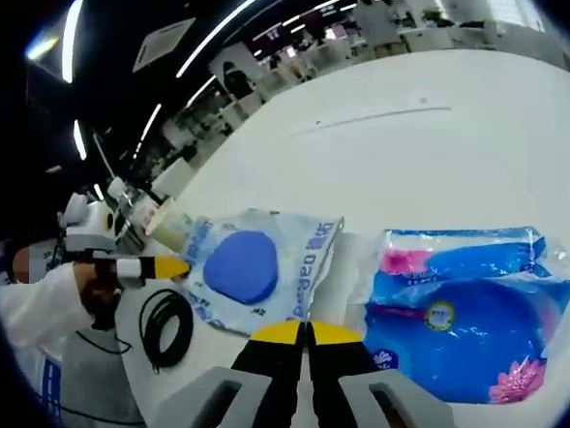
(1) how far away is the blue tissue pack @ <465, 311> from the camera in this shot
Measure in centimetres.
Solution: Roughly 6.7 cm.
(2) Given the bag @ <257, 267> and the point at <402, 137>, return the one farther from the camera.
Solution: I'd go with the point at <402, 137>.
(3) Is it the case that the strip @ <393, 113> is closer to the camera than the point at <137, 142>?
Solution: yes
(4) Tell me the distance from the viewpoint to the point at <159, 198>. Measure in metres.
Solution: 0.745 m from the camera.
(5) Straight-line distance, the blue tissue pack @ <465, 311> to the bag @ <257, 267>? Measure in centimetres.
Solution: About 16.6 cm, straight-line.
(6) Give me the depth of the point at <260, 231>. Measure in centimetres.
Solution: I'd estimate 21.0 cm.
